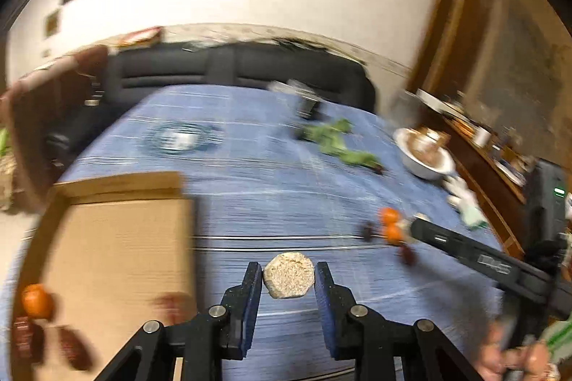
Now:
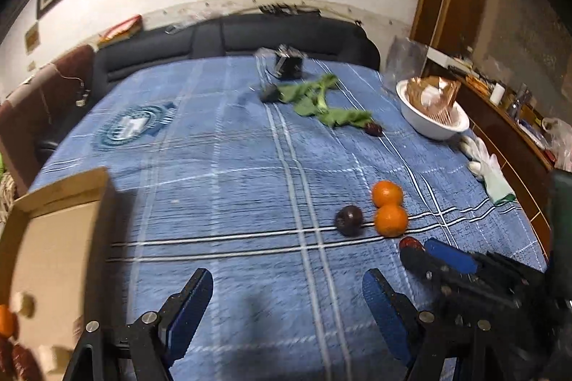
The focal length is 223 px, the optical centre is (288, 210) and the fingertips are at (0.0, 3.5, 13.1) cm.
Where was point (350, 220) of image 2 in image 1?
[368, 231]
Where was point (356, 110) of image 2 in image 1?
[366, 153]
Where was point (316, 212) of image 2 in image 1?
[344, 225]
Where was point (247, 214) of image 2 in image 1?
[298, 223]
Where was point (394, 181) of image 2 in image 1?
[394, 208]
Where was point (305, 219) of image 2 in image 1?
[338, 229]
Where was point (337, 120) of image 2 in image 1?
[352, 160]
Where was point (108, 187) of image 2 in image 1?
[181, 190]
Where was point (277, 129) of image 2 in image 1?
[309, 163]
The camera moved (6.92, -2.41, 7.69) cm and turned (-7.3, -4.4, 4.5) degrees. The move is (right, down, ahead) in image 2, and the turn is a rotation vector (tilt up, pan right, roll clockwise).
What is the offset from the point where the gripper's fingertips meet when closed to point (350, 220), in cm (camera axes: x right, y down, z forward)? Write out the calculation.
Match in image 1: (368, 231)
Lens distortion: too large to triangulate
Estimated depth ≈ 17.6 cm
Right of the camera ≈ 5.1 cm
Down from the camera ≈ 0.8 cm
From the fingertips = (right, down, depth) - fingertips = (5.1, 0.8, 17.6) - (0.0, 3.5, 13.1) = (5.1, -2.7, 4.5) cm
Would closing now pinch that exact spot? no
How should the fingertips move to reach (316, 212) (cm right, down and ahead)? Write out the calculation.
Match in image 1: (344, 225)
Lens distortion: small
Corrected for the turn = (344, 225) rotated by (7.3, 4.4, -4.5) degrees = (363, 191)
Shift in x = 363 - 316 = 47 px
Pixels from centre = 363 - 288 = 75 px
Depth = (focal length · move right - pixels from centre · move ahead) / shift = (223 · 6.92 - 75 · 7.69) / 47 = (1543.16 - 576.75) / 47 = 966.41 / 47 = 20.6 cm
Right of the camera = (x - centre x) · depth / focal length = (316 - 288) · 20.6 / 223 = 2.6 cm
Down from the camera = (y - centre y) · depth / focal length = (212 - 210) · 20.6 / 223 = 0.2 cm
From the fingertips = (right, down, depth) - fingertips = (2.6, 0.2, 20.6) - (0.0, 3.5, 13.1) = (2.6, -3.3, 7.5) cm
Would closing now pinch that exact spot? no
